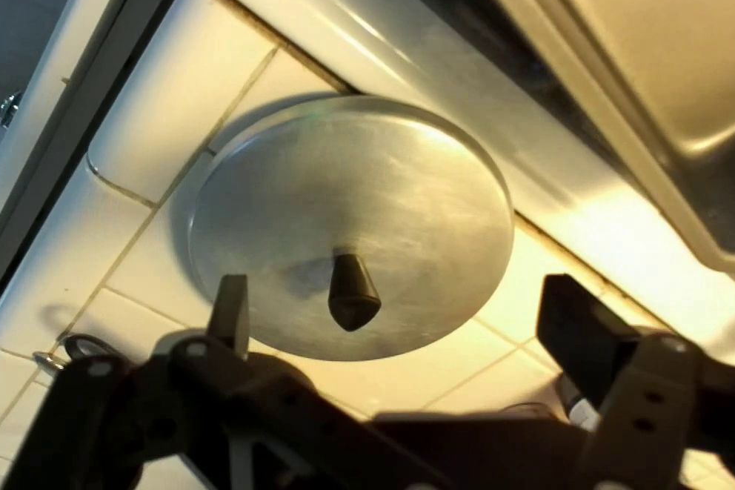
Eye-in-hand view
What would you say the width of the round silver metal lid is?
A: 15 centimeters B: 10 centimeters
A
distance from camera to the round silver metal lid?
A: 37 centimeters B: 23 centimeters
B
